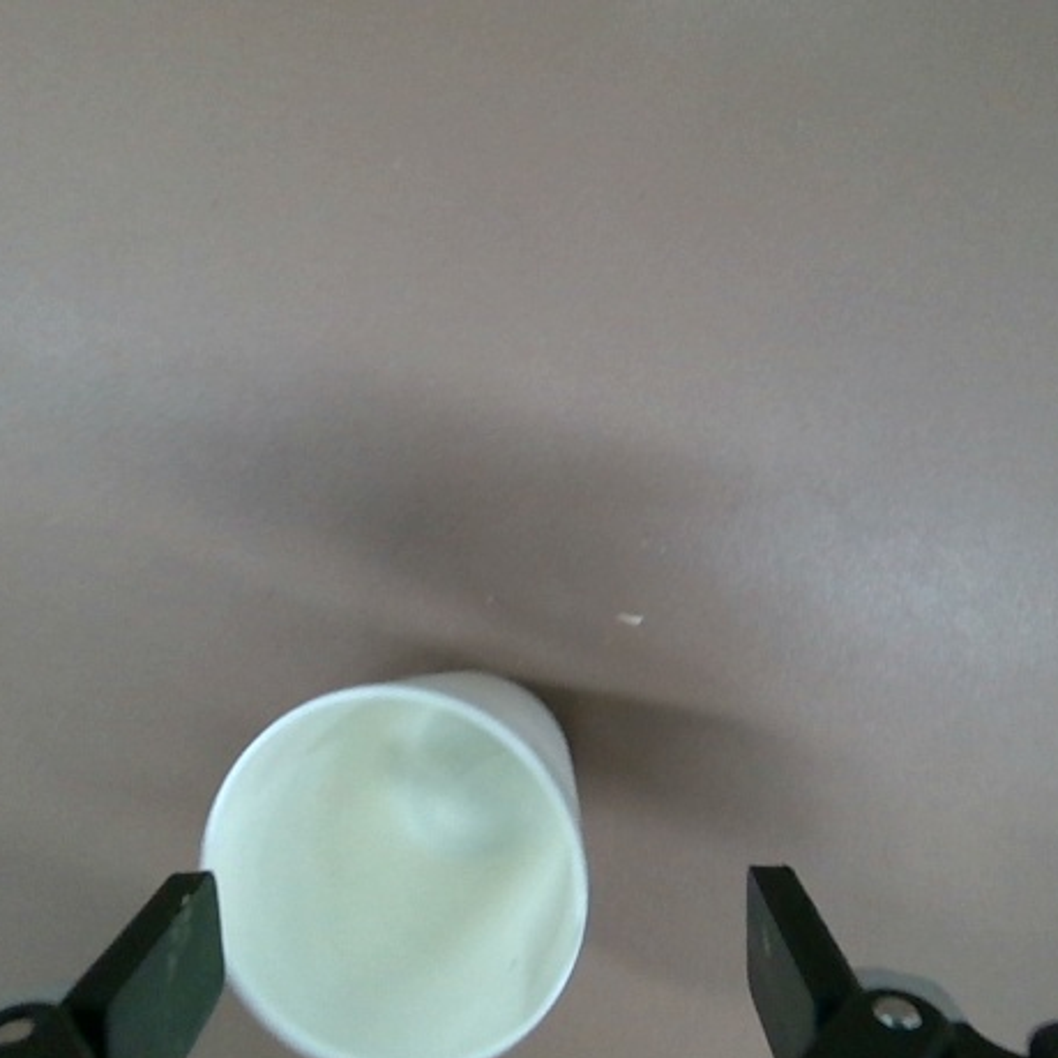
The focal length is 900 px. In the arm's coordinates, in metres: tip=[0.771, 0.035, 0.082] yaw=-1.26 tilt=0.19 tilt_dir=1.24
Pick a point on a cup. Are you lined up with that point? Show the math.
Cup: pixel (397, 909)
Spot straight below the gripper: (548, 769)
Gap right in the image ~ -0.033 m
Gap up in the image ~ -0.026 m
Image right, in the arm's axes = (cos(yaw), sin(yaw)) = (cos(-1.26), sin(-1.26)) = (0.306, -0.952)
Image up, in the arm's axes = (-sin(yaw), cos(yaw)) = (0.952, 0.306)
Move = gap right * image right + gap up * image up = -0.033 * (0.306, -0.952) + (-0.026) * (0.952, 0.306) = (-0.035, 0.023) m
Goal = tip + move = (0.771, 0.035) + (-0.035, 0.023) = (0.736, 0.058) m
Distance to move = sqrt((-0.035)**2 + 0.023**2) = 0.042 m
Lined up (within 0.02 m)? 0.042 >= 0.02, so no
